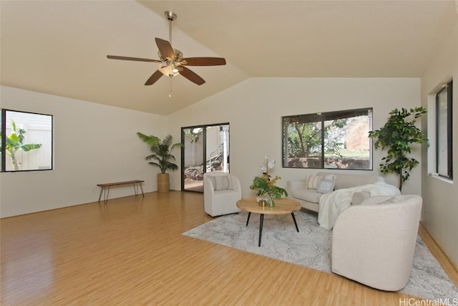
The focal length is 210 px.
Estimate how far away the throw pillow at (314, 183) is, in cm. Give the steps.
Opposite edges: (306, 177), (321, 177)
Actual span ≈ 32.9 cm
Span in pixels = 321 − 306 = 15 px
Distance from the camera = focal length × actual span ÷ span in pixels = 210 × 32.9 ÷ 15 = 460.6 cm
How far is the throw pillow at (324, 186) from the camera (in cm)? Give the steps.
Opposite edges: (317, 186), (334, 186)
Actual span ≈ 34.3 cm
Span in pixels = 334 − 317 = 17 px
Distance from the camera = focal length × actual span ÷ span in pixels = 210 × 34.3 ÷ 17 = 423.7 cm
